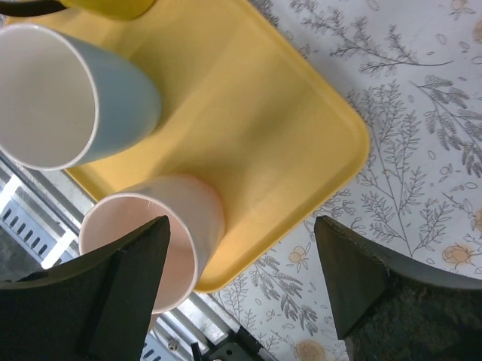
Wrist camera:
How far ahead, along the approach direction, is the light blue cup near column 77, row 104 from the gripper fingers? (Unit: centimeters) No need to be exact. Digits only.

11

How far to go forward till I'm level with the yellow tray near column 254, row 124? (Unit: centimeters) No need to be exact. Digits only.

12

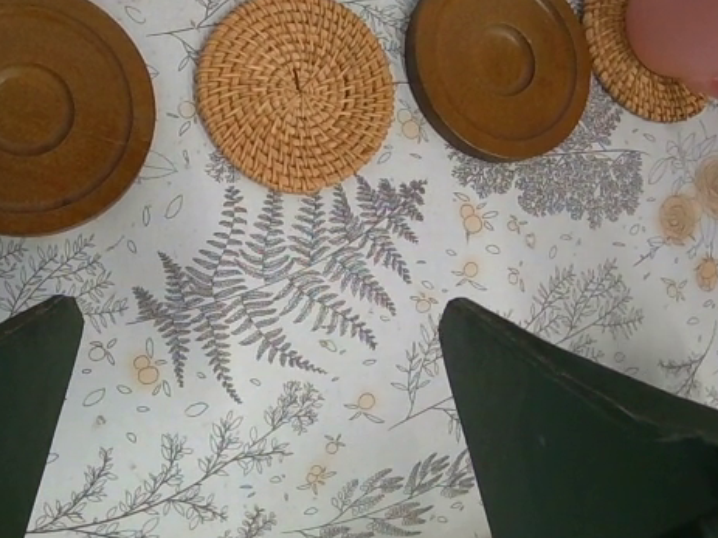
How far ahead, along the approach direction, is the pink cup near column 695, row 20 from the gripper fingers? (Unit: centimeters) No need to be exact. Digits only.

20

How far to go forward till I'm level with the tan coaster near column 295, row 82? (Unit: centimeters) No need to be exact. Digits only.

16

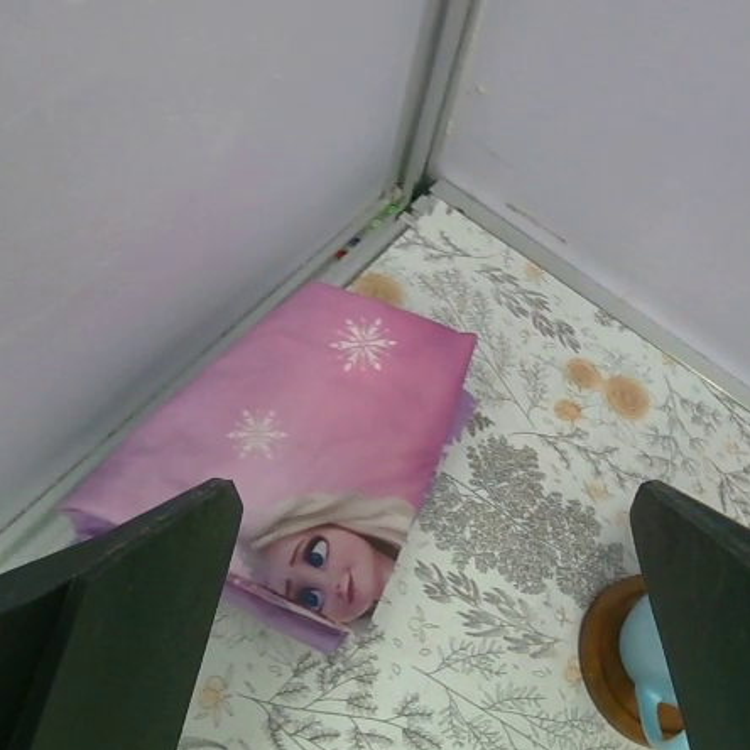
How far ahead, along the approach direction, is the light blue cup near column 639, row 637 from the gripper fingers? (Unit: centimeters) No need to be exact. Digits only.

7

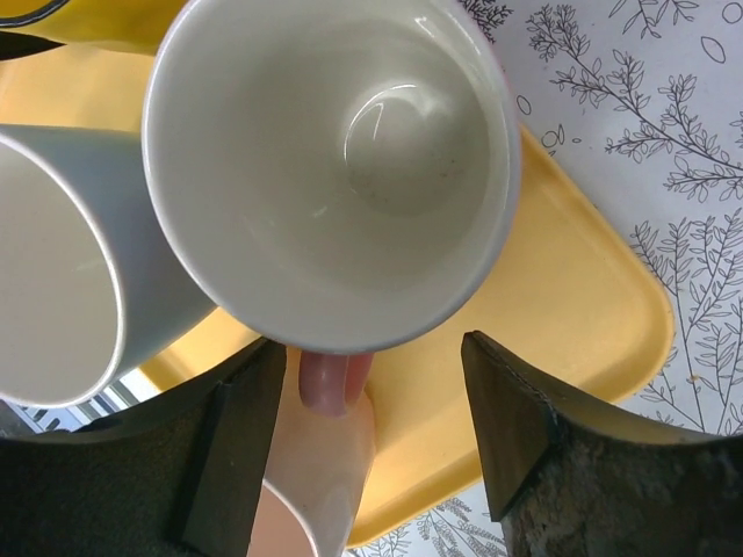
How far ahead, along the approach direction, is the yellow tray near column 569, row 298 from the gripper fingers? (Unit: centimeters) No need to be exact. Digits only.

3

